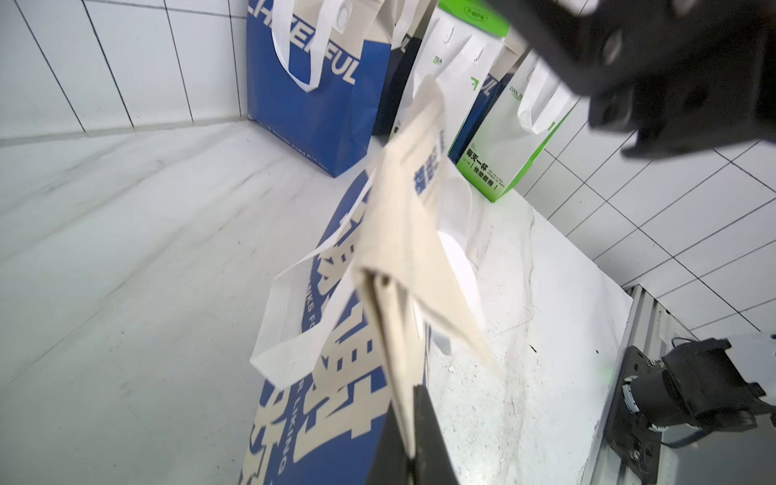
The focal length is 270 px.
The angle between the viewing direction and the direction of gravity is 43 degrees.
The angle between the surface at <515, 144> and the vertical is 0 degrees.
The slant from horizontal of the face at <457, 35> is 75 degrees.
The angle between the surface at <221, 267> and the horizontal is 0 degrees.
